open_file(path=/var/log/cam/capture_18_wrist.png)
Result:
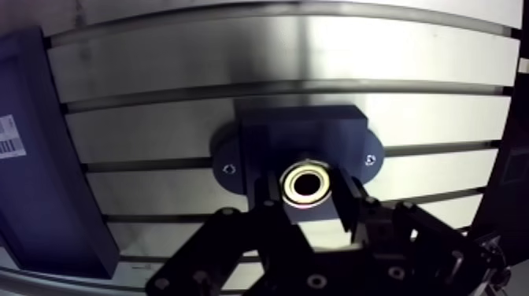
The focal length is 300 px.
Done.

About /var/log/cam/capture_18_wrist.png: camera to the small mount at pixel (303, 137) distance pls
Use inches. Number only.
6.8
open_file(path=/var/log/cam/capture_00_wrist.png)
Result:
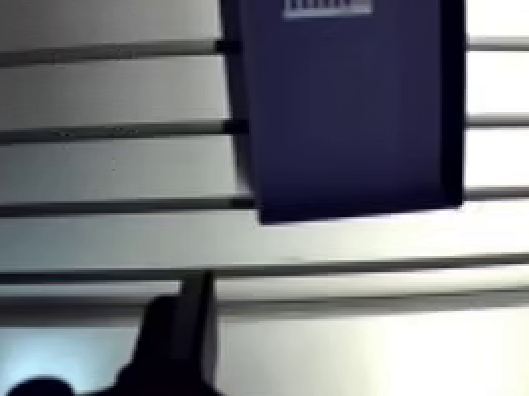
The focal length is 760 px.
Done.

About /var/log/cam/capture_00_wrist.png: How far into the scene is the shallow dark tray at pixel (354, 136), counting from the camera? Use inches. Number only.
17.8
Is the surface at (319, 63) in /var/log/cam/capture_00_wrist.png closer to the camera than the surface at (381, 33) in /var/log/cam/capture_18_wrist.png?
No.
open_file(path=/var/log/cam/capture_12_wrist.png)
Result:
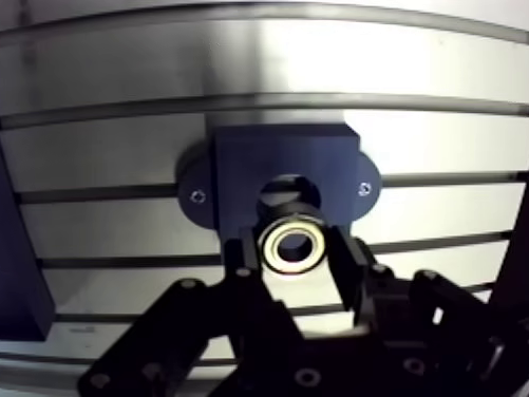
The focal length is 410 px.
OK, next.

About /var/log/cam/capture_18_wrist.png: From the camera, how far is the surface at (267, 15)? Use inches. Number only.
6.5
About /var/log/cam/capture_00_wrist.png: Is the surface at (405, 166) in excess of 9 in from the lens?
Yes.
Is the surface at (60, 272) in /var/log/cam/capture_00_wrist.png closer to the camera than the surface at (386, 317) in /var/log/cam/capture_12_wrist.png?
No.
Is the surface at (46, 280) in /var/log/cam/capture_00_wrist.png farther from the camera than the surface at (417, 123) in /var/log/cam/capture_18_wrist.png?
Yes.
